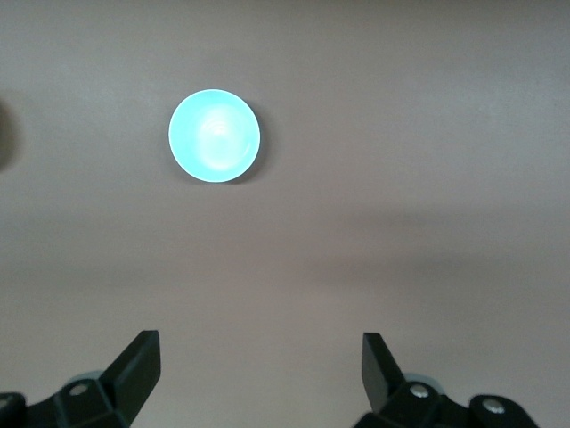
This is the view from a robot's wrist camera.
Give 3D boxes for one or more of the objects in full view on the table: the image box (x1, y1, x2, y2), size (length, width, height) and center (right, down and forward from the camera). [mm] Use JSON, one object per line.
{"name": "light blue bowl", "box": [168, 89, 260, 183], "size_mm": [121, 116, 32], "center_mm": [-96, -106, 479]}

